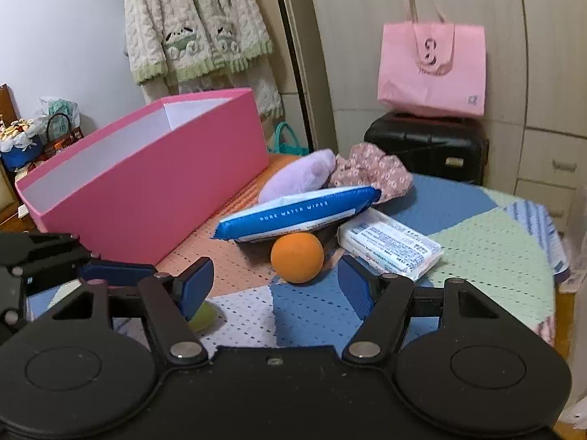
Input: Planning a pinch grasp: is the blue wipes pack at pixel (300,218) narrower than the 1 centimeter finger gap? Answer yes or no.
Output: no
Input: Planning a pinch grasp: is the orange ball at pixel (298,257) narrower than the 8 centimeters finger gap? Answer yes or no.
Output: yes
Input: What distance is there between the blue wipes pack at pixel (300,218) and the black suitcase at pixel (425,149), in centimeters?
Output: Around 64.1 centimeters.
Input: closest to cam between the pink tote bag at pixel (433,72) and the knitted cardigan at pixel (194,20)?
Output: I'd say the pink tote bag.
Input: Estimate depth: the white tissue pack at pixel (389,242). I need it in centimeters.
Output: Somewhere near 21.2 centimeters.
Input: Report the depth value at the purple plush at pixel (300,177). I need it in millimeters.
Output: Approximately 262 millimeters.
